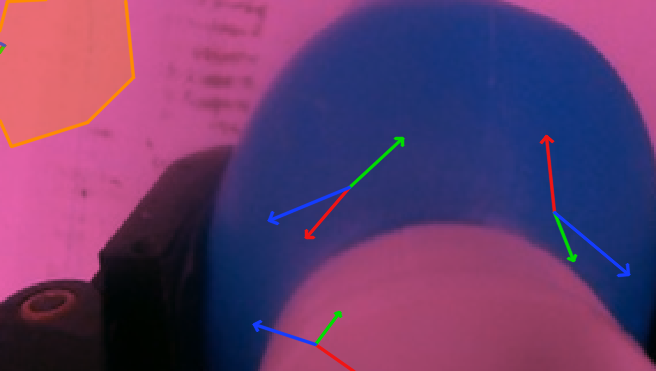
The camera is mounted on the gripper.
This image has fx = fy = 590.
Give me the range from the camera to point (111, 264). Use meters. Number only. 0.075
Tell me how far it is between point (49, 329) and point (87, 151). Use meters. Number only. 0.231
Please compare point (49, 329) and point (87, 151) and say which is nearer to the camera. point (49, 329)
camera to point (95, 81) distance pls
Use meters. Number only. 0.271
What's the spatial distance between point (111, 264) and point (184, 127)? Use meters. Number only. 0.207
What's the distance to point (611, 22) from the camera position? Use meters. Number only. 0.253
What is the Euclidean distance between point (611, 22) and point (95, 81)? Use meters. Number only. 0.237
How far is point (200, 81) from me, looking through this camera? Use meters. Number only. 0.268
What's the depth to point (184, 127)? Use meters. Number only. 0.274
